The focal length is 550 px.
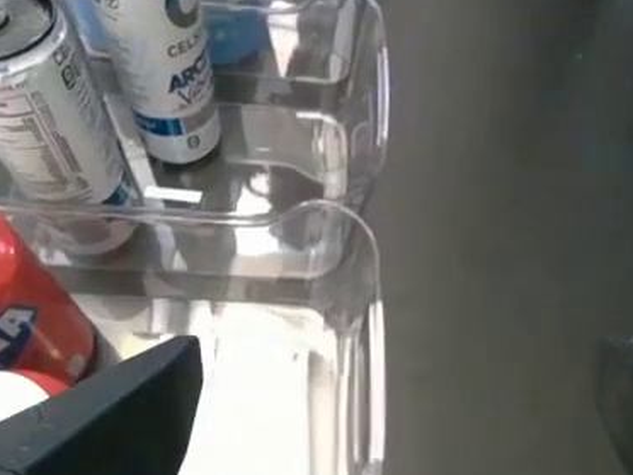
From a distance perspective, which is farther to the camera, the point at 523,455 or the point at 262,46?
the point at 262,46

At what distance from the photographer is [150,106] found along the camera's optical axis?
35.1 centimetres

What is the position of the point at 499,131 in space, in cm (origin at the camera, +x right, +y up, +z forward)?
(14.7, 8.4, 43.6)

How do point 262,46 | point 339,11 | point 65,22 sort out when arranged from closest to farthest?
point 65,22
point 339,11
point 262,46

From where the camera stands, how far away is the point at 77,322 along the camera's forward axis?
30.0 centimetres

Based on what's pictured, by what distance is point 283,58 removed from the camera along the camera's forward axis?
0.466 metres

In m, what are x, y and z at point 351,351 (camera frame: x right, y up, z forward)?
(0.022, -0.070, 0.336)

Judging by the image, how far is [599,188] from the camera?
1.344 ft

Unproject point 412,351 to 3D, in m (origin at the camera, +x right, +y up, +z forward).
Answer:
(0.060, -0.071, 0.338)

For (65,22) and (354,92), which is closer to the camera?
(65,22)

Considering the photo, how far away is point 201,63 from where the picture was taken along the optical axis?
34.8 cm

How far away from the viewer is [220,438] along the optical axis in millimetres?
308

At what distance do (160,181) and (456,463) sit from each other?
270 mm

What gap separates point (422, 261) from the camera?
372mm

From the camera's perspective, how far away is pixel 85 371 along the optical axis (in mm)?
317

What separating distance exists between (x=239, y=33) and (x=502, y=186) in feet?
0.751

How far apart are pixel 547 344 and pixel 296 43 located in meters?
0.315

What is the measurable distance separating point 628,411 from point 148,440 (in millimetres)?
79

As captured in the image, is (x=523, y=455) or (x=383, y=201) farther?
(x=383, y=201)

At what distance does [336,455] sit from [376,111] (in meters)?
0.198

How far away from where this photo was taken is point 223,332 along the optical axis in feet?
1.116

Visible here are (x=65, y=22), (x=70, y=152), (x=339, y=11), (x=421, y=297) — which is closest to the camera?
(x=65, y=22)

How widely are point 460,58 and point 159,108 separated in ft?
0.872
